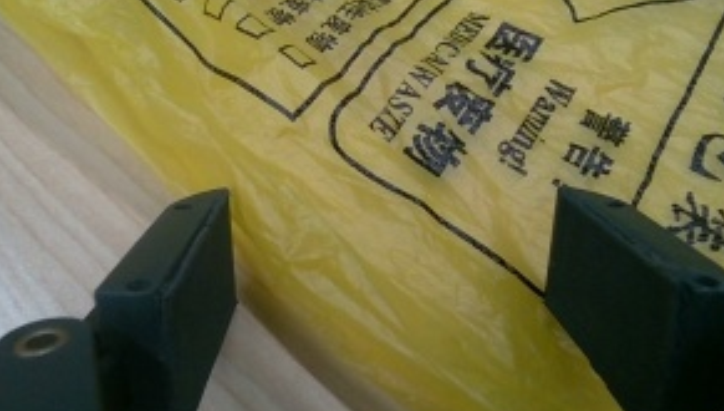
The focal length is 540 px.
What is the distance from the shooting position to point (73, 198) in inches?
4.51

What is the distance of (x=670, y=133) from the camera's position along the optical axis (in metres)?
0.109

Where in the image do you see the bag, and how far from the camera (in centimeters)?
(511, 98), 11.1 centimeters

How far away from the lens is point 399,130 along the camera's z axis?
0.344ft

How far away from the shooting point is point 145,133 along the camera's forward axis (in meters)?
0.109

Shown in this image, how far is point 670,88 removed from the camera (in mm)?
118

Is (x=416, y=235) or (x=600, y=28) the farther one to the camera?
(x=600, y=28)

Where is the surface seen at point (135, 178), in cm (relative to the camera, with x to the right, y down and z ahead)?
(-5.0, -0.6, 11.8)

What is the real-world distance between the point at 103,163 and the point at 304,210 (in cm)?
5.5

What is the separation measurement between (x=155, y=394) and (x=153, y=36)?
7.8cm

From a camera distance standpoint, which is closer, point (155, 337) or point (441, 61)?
point (155, 337)

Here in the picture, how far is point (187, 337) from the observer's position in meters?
0.068

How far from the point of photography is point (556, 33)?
12.4 centimetres

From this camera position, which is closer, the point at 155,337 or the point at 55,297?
the point at 155,337

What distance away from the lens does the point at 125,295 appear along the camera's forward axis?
0.060 metres

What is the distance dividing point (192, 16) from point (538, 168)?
8.0 centimetres

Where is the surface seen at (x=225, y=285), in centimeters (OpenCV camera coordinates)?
(-2.2, 1.3, 8.7)

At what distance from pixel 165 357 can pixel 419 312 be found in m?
0.042
